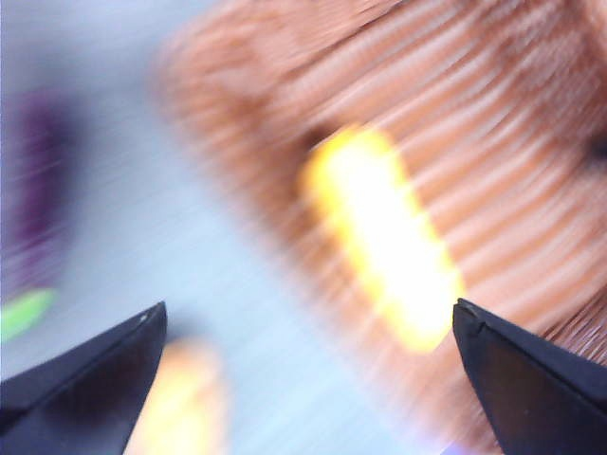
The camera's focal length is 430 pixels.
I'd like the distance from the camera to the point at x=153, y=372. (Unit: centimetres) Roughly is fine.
12 centimetres.

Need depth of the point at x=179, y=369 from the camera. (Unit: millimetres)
278 millimetres.

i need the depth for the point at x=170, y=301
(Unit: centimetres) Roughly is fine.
32 centimetres.

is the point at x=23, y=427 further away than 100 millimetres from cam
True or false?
False.

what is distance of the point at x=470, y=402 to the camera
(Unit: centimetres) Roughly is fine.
39 centimetres.

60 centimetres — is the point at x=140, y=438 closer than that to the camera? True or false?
True.

